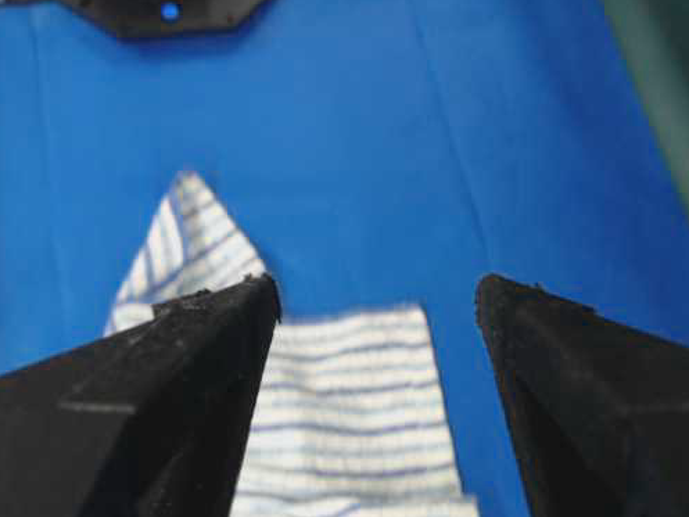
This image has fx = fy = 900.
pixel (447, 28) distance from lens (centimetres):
61.5
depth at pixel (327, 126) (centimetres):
58.5
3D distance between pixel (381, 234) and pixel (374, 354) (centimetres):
8.1
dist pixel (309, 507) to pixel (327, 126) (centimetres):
23.8
